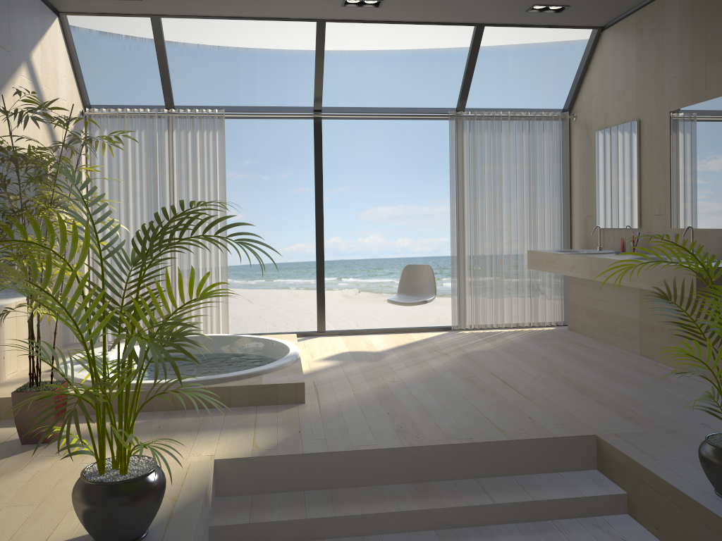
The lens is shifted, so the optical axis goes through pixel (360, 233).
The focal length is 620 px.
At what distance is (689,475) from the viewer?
2557mm

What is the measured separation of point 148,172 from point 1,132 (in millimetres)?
1694

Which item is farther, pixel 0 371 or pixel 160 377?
pixel 160 377

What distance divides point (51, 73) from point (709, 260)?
4559 millimetres

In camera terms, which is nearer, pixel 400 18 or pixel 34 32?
pixel 34 32

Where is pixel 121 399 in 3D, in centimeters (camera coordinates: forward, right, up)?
(203, -78, -54)

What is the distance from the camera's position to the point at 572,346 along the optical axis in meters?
5.19

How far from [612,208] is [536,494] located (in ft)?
10.6

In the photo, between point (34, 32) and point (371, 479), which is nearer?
point (371, 479)

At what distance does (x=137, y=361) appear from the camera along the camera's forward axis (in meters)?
2.25

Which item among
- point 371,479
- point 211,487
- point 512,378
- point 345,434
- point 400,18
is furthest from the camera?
point 400,18

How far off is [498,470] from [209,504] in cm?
135

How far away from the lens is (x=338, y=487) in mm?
2891

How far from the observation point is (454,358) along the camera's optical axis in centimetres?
483

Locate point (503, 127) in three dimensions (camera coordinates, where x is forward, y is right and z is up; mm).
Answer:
(6002, 1366, 1013)

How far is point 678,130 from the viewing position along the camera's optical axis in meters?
4.51

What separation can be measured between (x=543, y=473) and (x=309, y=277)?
13290mm

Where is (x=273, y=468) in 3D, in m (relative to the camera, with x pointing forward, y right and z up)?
(2.85, -0.40, -1.07)

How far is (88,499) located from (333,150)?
14462 millimetres

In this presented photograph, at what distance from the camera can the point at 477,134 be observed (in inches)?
235

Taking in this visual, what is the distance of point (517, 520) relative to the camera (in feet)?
8.94

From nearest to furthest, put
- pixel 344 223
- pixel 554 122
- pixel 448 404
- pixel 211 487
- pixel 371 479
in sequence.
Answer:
pixel 211 487, pixel 371 479, pixel 448 404, pixel 554 122, pixel 344 223

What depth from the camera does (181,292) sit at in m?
2.02
